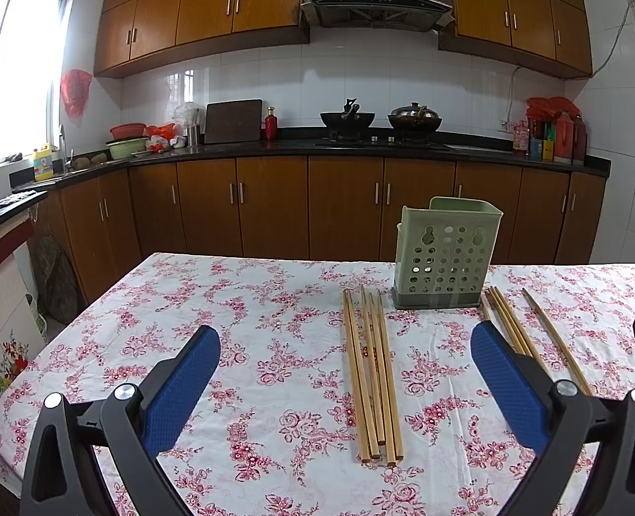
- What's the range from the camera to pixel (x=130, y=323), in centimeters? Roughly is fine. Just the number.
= 34
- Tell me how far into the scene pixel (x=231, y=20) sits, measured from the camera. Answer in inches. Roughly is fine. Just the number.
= 51
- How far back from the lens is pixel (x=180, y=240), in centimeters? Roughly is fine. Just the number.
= 167
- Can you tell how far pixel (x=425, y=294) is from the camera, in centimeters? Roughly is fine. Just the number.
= 38
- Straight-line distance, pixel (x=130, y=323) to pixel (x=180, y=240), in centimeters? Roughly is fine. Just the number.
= 146
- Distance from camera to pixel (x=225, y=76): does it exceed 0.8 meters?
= Yes.
